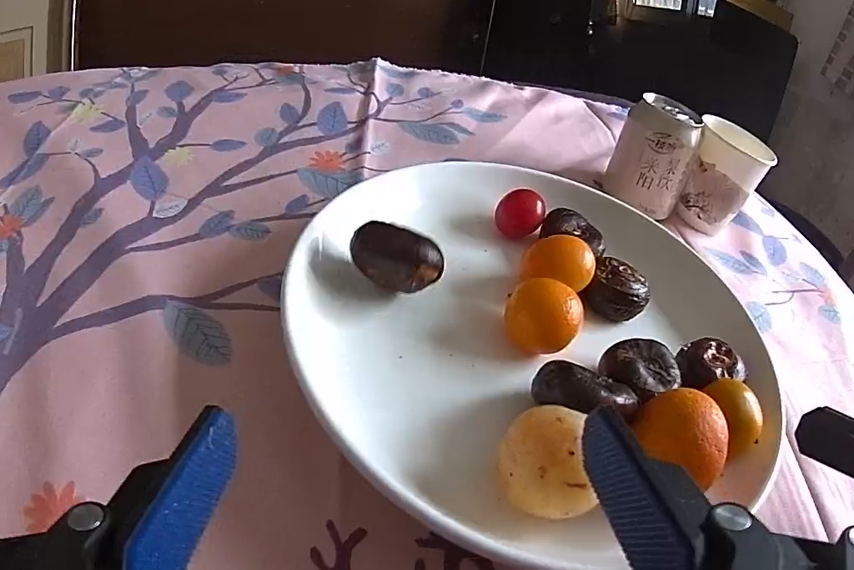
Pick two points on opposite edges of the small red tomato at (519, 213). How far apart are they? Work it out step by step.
Actual span ≈ 3.3 cm
Endpoints: (501, 232), (538, 194)
Apparent span = √((538 − 501)² + (232 − 194)²) = 53 px
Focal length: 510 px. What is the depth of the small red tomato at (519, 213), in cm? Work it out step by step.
Distance from the camera = focal length × actual span / apparent span = 510 × 3.3 / 53 = 31.8 cm
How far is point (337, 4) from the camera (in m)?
0.943
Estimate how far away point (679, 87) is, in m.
1.120
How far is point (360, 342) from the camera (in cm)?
23.0
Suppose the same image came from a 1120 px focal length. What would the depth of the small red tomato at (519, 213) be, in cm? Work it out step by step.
Distance from the camera = focal length × actual span / apparent span = 1120 × 3.3 / 53 = 69.7 cm
